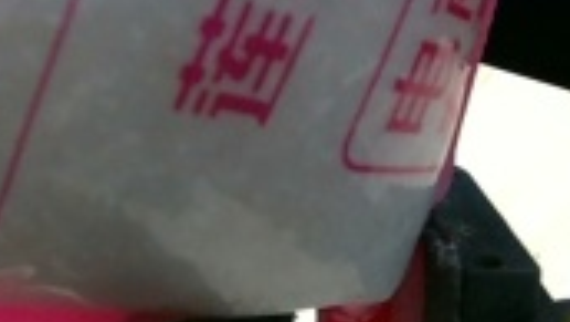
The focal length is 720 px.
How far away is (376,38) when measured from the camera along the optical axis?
0.058 metres

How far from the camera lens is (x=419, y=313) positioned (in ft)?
0.278

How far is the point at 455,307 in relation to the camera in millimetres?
75

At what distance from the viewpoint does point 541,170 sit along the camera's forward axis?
0.917ft

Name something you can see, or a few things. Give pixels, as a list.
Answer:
- bag [81, 44]

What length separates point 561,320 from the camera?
73mm

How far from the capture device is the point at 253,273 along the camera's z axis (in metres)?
0.066

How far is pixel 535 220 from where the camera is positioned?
25.0 cm

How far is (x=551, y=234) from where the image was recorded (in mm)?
242
